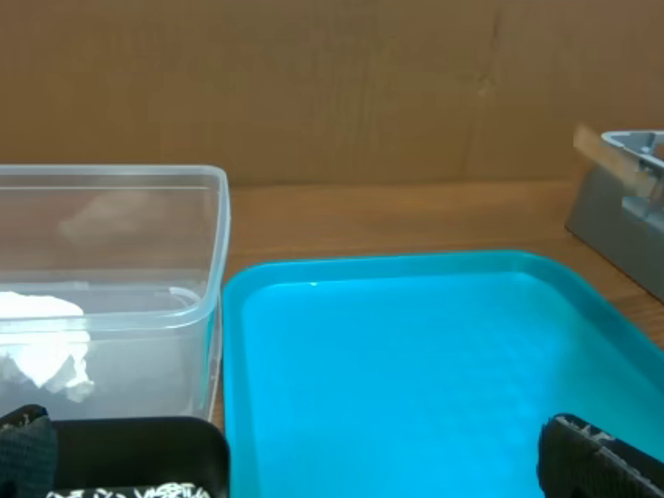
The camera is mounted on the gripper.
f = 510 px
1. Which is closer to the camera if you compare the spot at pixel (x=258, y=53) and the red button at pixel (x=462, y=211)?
can't see any red button
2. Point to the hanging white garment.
not in view
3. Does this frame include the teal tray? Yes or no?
yes
